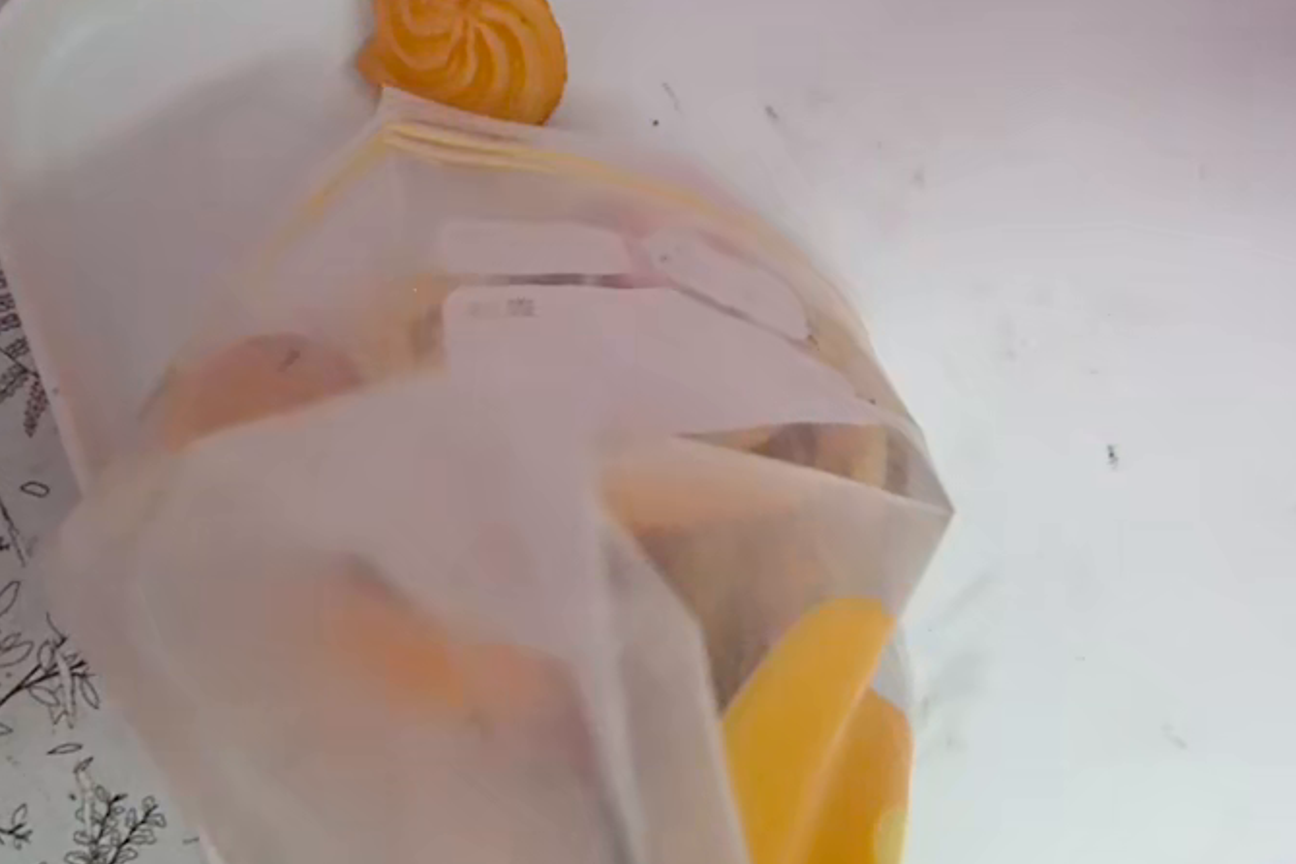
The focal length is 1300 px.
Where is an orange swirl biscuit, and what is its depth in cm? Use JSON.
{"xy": [462, 37], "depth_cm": 26.6}
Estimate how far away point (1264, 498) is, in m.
0.29
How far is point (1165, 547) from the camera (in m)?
0.29
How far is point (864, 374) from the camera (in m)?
0.28
